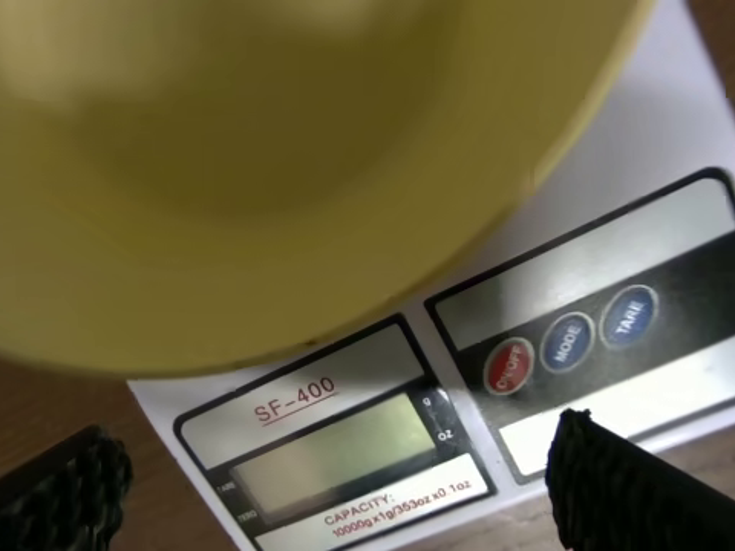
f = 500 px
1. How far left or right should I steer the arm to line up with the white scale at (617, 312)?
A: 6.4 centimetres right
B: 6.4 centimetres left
A
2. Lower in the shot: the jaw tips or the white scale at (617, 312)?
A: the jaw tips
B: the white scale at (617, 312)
A
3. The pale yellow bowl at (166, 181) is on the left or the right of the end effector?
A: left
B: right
A
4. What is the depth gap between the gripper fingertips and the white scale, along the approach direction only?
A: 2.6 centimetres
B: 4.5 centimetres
A
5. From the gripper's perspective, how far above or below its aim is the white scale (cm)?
1.5 centimetres up
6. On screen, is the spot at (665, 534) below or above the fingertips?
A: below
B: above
A
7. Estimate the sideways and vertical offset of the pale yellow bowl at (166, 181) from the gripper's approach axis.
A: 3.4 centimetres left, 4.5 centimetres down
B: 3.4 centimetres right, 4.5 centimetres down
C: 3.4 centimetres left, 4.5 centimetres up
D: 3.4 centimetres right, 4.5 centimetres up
C
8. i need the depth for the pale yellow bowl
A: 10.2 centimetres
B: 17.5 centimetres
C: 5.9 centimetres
A
